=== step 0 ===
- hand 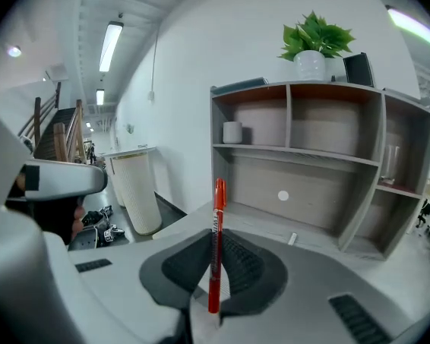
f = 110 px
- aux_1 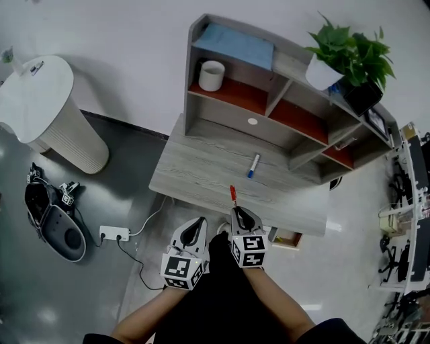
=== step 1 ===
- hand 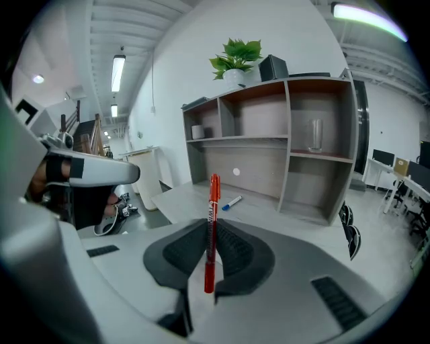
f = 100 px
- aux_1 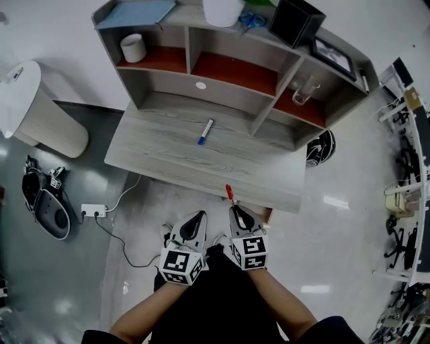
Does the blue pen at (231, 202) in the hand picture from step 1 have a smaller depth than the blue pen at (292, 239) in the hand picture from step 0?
no
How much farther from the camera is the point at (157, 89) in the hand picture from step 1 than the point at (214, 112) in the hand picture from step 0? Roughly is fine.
24in
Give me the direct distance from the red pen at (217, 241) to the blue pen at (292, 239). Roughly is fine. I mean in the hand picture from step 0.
roughly 17in
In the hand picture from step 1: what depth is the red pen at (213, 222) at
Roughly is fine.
roughly 4in
